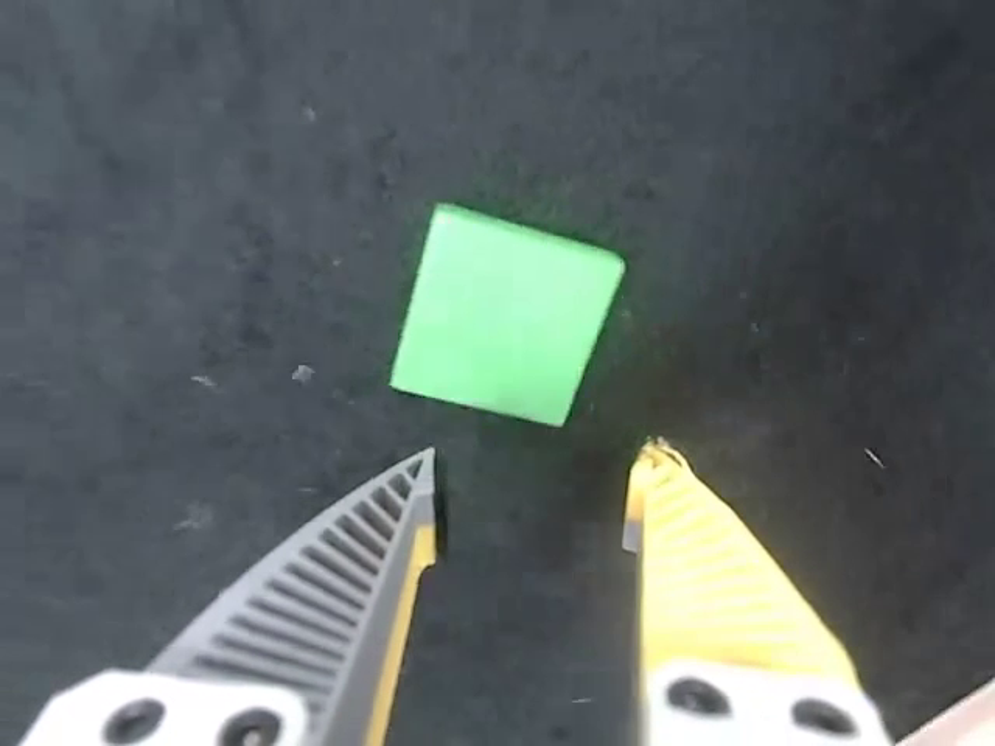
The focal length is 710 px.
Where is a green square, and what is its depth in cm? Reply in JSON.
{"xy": [509, 316], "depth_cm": 13.0}
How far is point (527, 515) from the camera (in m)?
0.158
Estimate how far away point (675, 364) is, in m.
0.145
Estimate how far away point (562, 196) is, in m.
0.130
